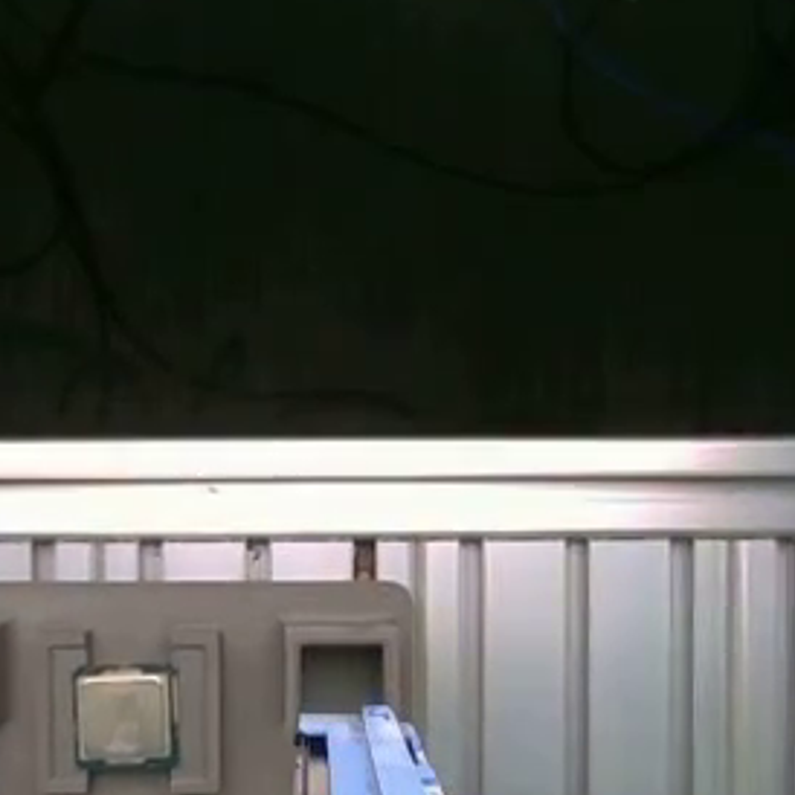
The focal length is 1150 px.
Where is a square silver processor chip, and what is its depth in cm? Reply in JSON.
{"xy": [123, 709], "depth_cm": 40.9}
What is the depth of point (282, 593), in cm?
42.4
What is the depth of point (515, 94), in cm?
126.2
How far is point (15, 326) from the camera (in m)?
1.259
